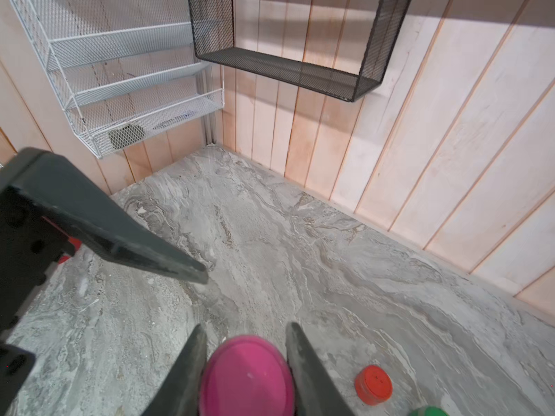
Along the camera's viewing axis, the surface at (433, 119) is 16.7 inches out.
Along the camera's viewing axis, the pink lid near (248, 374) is 3.0 inches out.
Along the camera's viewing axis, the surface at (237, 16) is 20.0 inches out.
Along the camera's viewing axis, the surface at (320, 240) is 19.2 inches out.
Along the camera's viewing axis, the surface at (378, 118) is 18.3 inches out.
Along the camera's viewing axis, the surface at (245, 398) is 2.9 inches out.
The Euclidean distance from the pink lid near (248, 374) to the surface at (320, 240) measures 16.6 inches.
